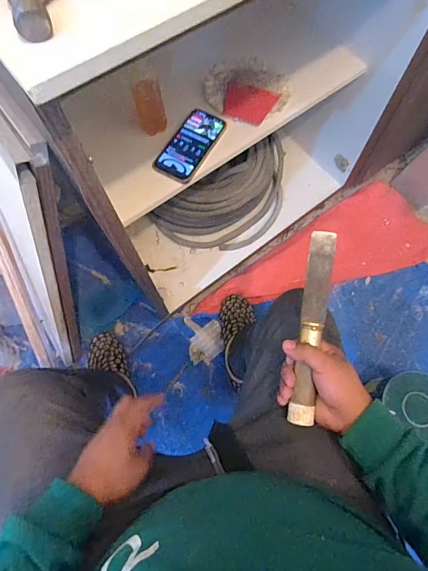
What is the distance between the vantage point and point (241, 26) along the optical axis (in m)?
0.785

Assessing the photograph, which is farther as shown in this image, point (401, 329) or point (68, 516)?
point (401, 329)

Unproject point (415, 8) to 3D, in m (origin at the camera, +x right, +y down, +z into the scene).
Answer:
(0.375, -0.516, 0.635)

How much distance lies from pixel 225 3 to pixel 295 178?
839mm

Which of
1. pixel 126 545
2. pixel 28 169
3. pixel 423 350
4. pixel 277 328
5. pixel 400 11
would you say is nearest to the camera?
pixel 126 545

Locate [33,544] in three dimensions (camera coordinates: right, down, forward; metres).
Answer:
(-0.173, 0.248, 0.370)

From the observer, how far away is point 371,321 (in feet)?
3.539

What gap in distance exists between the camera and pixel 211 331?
1.069 m

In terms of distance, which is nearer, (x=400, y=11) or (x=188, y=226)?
(x=400, y=11)

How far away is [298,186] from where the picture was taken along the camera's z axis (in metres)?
1.091

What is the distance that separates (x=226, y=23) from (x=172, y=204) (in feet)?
1.396

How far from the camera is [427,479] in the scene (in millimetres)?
377

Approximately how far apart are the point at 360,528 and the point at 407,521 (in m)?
0.049

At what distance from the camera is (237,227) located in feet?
3.411

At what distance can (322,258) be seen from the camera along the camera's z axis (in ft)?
1.606

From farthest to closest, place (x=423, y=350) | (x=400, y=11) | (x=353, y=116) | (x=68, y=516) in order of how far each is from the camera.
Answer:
(x=423, y=350) > (x=353, y=116) > (x=400, y=11) > (x=68, y=516)

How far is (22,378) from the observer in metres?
0.555

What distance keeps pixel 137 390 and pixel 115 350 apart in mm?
124

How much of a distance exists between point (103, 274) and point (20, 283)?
0.382 meters

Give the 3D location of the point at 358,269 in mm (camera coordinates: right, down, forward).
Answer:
(468, -53, 1151)

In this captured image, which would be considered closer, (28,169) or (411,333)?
(28,169)

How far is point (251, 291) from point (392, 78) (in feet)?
2.089

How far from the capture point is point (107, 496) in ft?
1.373
